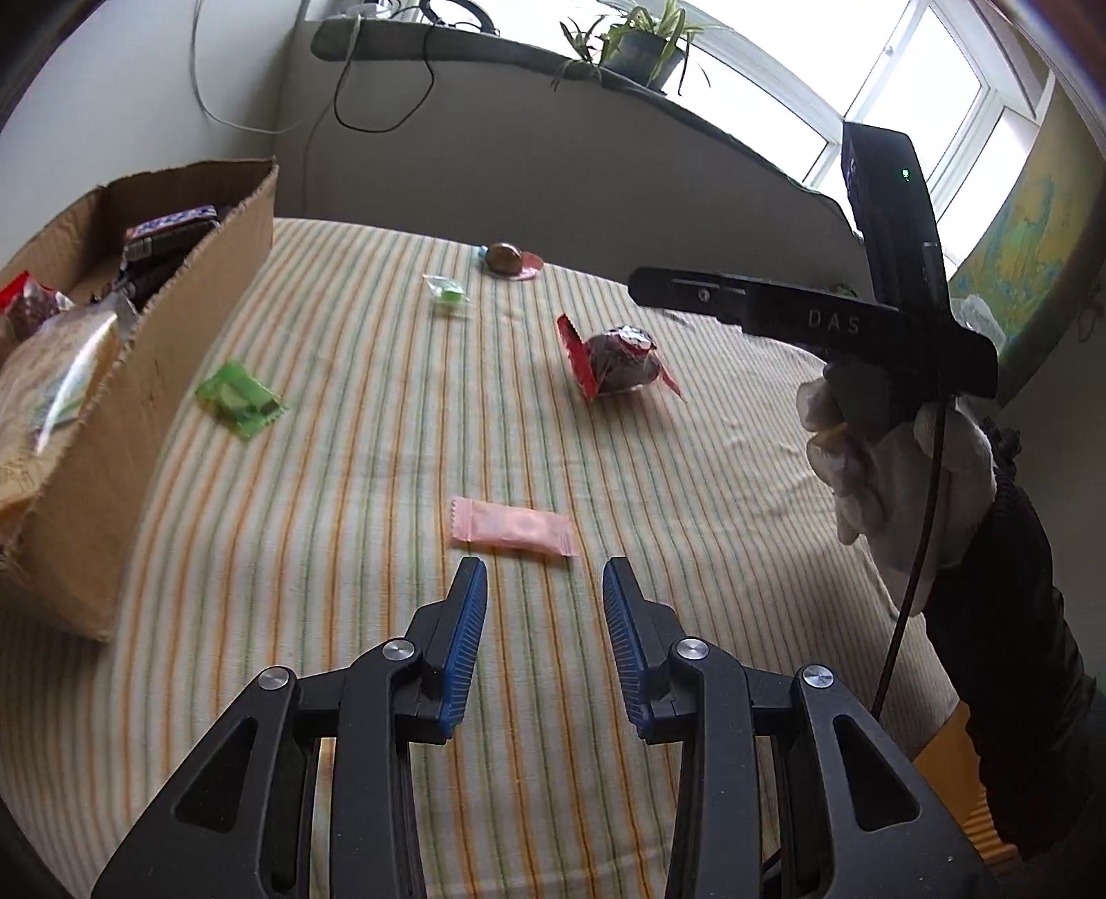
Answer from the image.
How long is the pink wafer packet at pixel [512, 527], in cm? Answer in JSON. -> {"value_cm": 5.0}
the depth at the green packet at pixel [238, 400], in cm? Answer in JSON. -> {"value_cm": 14.5}
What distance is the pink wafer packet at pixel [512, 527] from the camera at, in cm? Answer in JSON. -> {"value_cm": 16.0}
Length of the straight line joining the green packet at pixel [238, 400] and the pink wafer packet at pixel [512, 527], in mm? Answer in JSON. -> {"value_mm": 129}
